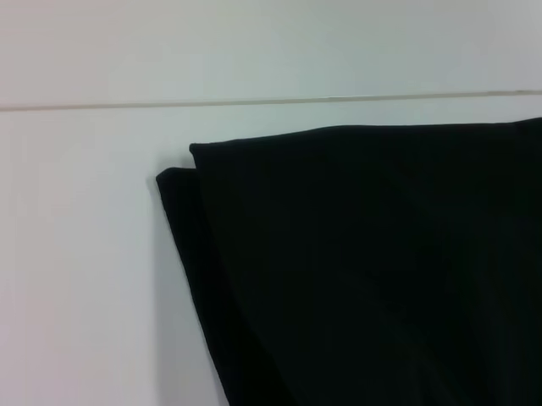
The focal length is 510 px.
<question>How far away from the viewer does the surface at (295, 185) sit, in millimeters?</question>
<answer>Looks like 292 millimeters.</answer>
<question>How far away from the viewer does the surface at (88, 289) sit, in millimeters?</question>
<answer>Looks like 234 millimeters.</answer>
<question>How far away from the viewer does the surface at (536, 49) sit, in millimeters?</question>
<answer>Looks like 472 millimeters.</answer>
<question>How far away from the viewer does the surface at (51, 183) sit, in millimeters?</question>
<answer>Looks like 264 millimeters.</answer>
